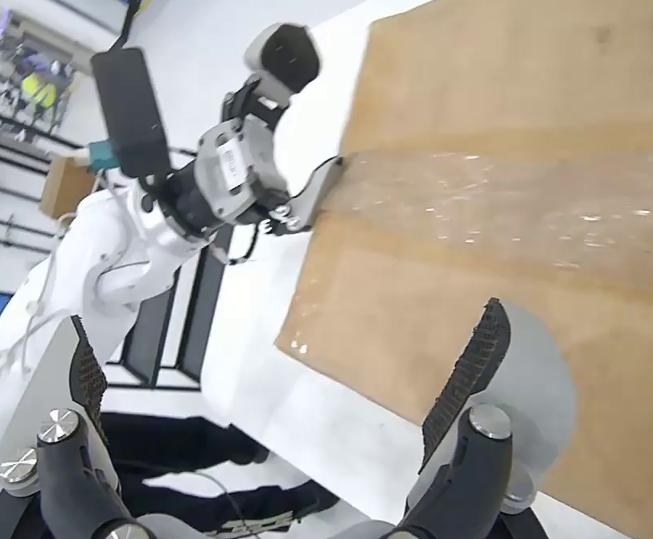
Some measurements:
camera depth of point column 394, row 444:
37cm
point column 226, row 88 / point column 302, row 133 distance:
180cm
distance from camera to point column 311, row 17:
171cm
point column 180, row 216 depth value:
31cm
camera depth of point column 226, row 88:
210cm
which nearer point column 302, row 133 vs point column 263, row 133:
Point column 263, row 133
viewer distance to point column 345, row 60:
54cm
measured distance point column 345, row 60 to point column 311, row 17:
143cm
